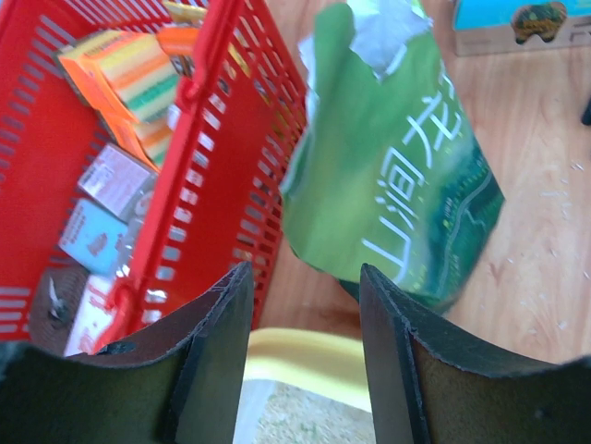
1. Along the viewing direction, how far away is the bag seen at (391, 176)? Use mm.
approximately 256 mm
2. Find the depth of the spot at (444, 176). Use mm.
approximately 289 mm
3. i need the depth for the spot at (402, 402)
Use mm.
approximately 81 mm
